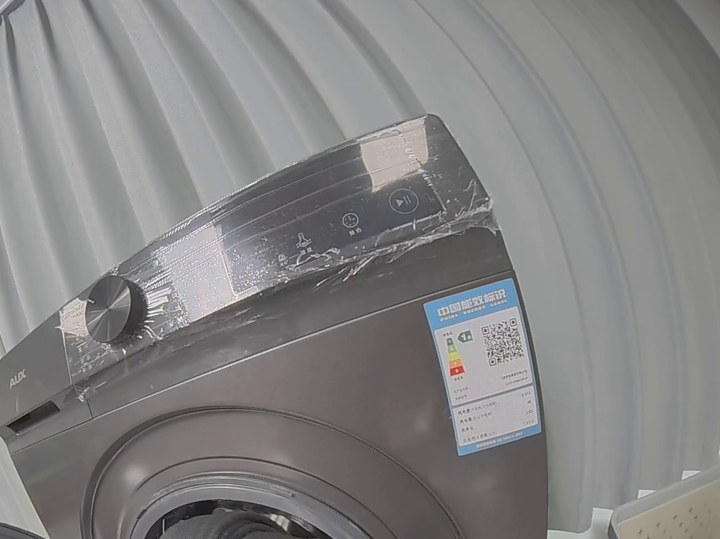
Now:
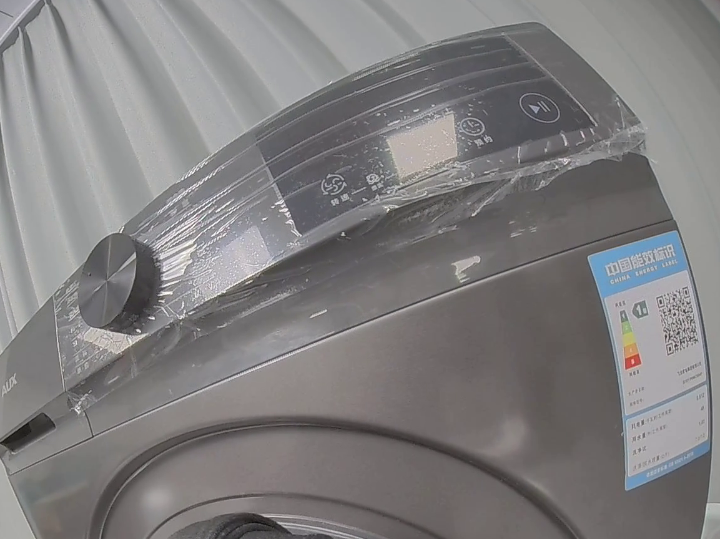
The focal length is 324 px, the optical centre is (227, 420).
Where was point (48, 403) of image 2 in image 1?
[56, 394]
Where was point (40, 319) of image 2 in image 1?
[46, 327]
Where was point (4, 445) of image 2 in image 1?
[9, 427]
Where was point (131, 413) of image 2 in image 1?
[123, 401]
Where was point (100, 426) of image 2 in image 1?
[98, 410]
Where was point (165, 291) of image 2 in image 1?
[149, 320]
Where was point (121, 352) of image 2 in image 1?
[118, 359]
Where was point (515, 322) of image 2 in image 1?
[373, 349]
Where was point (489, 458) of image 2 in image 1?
[367, 434]
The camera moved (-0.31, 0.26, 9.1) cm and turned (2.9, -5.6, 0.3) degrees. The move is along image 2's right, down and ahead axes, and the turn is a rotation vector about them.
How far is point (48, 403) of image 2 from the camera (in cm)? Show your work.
In image 1: (56, 394)
Lens distortion: too large to triangulate
Depth ≈ 24.7 cm
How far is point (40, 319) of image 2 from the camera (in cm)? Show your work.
In image 1: (46, 327)
Lens distortion: too large to triangulate
Depth ≈ 25.0 cm
